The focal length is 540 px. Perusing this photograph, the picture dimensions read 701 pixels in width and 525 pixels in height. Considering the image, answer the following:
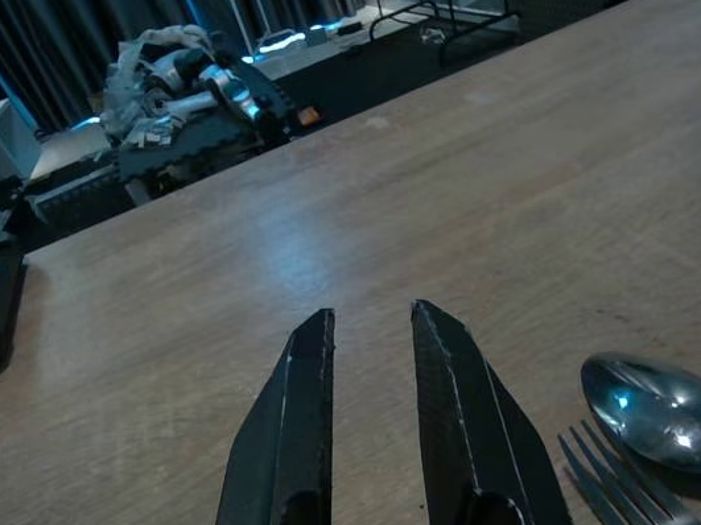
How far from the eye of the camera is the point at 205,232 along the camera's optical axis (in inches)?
18.34

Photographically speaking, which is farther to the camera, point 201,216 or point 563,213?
point 201,216

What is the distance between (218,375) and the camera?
0.311 metres

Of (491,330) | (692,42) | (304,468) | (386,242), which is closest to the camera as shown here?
(304,468)

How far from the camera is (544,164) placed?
39.5 centimetres

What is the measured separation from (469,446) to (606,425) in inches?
6.77

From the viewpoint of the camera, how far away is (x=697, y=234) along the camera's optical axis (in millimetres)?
291

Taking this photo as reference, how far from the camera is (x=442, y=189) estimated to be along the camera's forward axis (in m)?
0.408

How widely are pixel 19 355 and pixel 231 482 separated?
393mm

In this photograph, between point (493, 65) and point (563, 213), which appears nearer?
point (563, 213)

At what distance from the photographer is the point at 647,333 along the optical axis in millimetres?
249

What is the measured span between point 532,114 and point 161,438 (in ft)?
1.254

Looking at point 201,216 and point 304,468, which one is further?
point 201,216

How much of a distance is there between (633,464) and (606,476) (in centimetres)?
1.0

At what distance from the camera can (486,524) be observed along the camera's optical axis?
6.9cm

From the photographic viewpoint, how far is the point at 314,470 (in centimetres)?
6.8

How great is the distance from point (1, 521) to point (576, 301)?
0.310m

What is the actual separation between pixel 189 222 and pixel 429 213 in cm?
22.8

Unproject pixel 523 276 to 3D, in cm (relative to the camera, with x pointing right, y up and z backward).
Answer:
(9.5, -0.7, -30.3)

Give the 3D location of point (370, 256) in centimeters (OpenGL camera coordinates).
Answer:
(1.4, 0.5, -36.2)

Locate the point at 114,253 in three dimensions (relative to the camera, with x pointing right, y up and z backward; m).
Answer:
(-0.213, 0.008, -0.485)

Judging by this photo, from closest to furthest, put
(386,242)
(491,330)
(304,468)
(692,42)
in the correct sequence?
(304,468)
(491,330)
(386,242)
(692,42)

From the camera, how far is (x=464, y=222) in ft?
1.192
